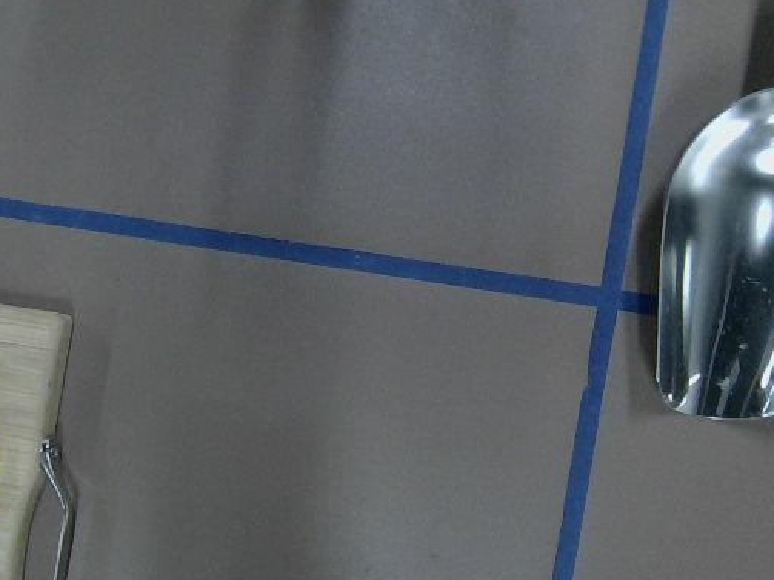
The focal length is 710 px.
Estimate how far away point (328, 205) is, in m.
0.351
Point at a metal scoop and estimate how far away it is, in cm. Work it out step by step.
Position in the image: (736, 274)
Edges: (725, 110), (725, 419)
Span in the image = 419 - 110 = 309 px
True span: about 13.8 cm
Depth = focal length * true span / span in the image = 710 * 13.8 / 309 = 31.7 cm
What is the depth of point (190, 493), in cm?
35.4
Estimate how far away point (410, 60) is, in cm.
35.0
